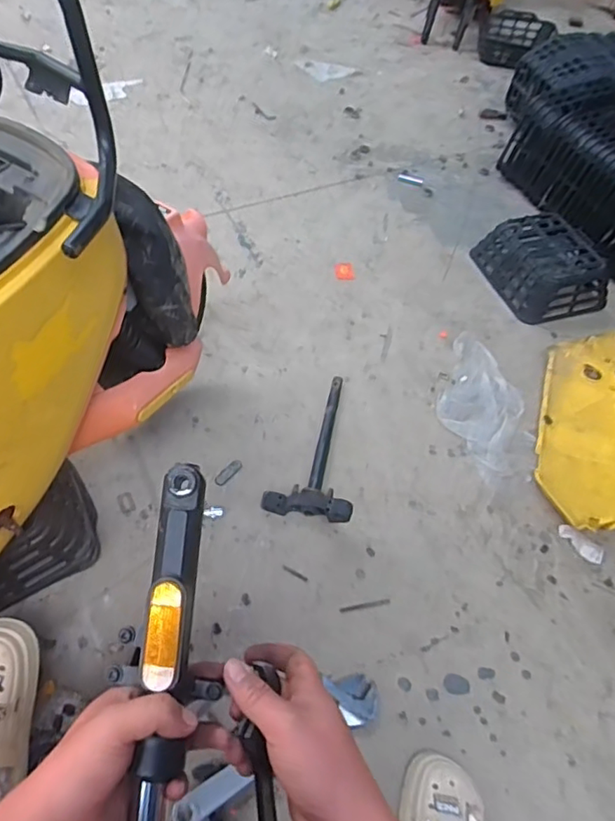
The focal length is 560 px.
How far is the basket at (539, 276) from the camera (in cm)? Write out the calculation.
Endpoints: (506, 219), (581, 315)
Actual span: about 32.6 cm
Span in the image = sqrt((581 - 506)^2 + (315 - 219)^2) = 122 px
Distance = focal length * actual span / span in the image = 560 * 32.6 / 122 = 149.6 cm
